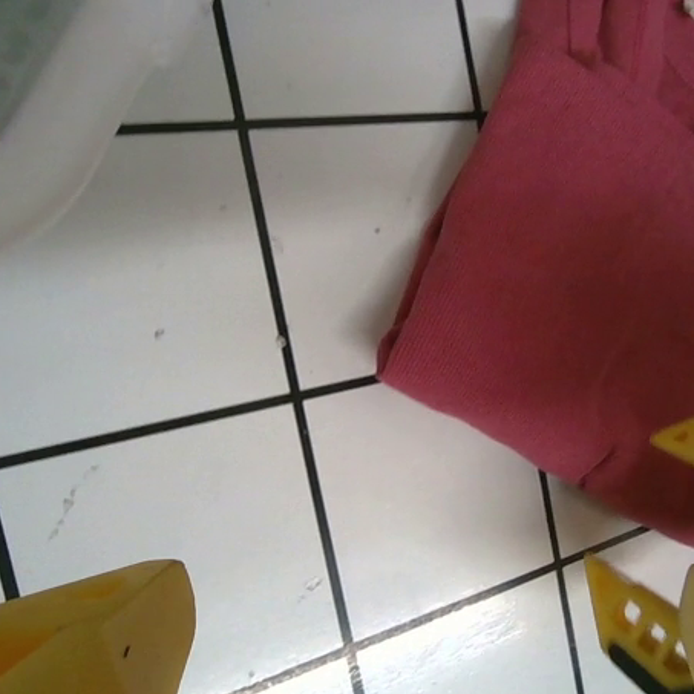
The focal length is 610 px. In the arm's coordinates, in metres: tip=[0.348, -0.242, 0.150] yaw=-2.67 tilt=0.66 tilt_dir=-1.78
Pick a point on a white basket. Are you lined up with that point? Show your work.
White basket: pixel (43, 75)
Going straight down, the gripper lands at: (263, 478)
Gap right in the image ≈ -0.071 m
Gap up in the image ≈ 0.132 m
Image right, in the arm's axes = (cos(yaw), sin(yaw)) = (cos(-2.67), sin(-2.67)) = (-0.891, -0.454)
Image up, in the arm's axes = (-sin(yaw), cos(yaw)) = (0.454, -0.891)
Move = gap right × image right + gap up × image up = -0.071 × (-0.891, -0.454) + 0.132 × (0.454, -0.891) = (0.123, -0.085) m
Goal = tip + move = (0.348, -0.242) + (0.123, -0.085) = (0.471, -0.327) m
Length of the move = √(0.123² + (-0.085)²) = 0.150 m
Lined up (within 0.02 m)? 0.150 ≥ 0.02, so no
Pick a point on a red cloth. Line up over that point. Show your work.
Red cloth: pixel (599, 297)
Going straight down, the gripper lands at: (263, 478)
Gap right in the image ≈ 0.141 m
Gap up in the image ≈ 0.072 m
Image right, in the arm's axes = (cos(yaw), sin(yaw)) = (cos(-2.67), sin(-2.67)) = (-0.891, -0.454)
Image up, in the arm's axes = (-sin(yaw), cos(yaw)) = (0.454, -0.891)
Move = gap right × image right + gap up × image up = 0.141 × (-0.891, -0.454) + 0.072 × (0.454, -0.891) = (-0.093, -0.128) m
Goal = tip + move = (0.348, -0.242) + (-0.093, -0.128) = (0.255, -0.370) m
Length of the move = √((-0.093)² + (-0.128)²) = 0.158 m
Lined up before the move (within 0.02 m)? 0.158 ≥ 0.02, so no
